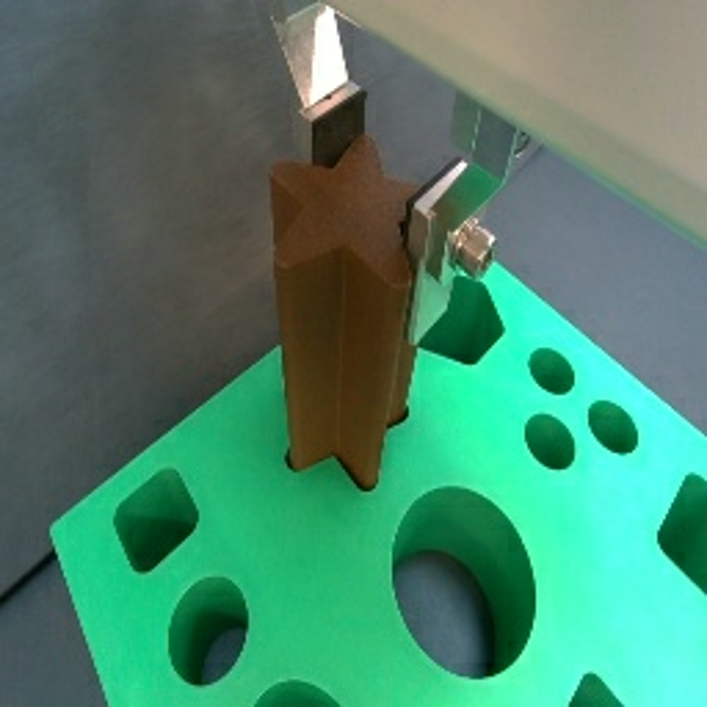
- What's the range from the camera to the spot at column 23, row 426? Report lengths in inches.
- 7.7 in
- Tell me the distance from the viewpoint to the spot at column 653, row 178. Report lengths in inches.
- 2.4 in
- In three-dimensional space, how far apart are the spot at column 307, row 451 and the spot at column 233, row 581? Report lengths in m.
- 0.044 m
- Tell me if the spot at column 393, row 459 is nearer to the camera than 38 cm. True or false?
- true
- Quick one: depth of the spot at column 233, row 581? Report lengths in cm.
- 15.5 cm
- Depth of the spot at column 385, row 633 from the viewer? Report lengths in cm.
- 14.8 cm
